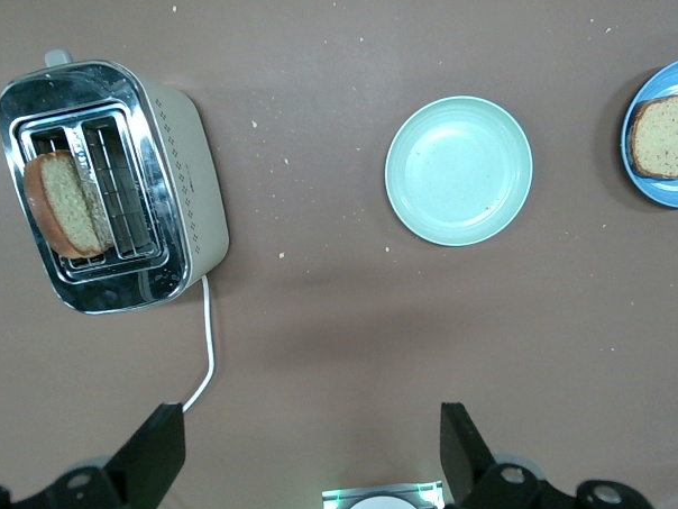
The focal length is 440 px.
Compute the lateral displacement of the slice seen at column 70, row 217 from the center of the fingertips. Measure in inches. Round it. 10 inches to the left or so.
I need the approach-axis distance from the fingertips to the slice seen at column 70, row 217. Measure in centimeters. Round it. 25 centimeters forward.
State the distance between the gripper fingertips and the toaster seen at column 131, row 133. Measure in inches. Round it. About 14 inches from the toaster seen at column 131, row 133.
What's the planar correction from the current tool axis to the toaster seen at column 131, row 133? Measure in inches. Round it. You'd move 8 inches to the left and 6 inches up.
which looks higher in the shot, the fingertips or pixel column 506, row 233 In the shot, pixel column 506, row 233 appears higher than the fingertips.
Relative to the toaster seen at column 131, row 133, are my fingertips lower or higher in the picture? In the picture, the fingertips appear lower than the toaster seen at column 131, row 133.
